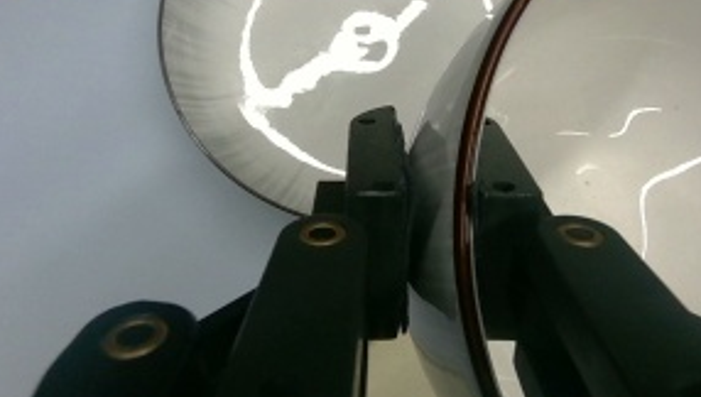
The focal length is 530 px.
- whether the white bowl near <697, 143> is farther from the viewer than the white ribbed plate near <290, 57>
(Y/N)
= N
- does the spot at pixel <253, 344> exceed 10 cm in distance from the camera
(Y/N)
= N
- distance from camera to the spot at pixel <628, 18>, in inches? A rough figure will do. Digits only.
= 4
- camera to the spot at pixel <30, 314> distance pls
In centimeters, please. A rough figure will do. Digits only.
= 23
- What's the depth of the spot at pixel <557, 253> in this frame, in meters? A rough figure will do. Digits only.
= 0.07
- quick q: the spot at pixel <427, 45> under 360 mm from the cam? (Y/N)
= Y
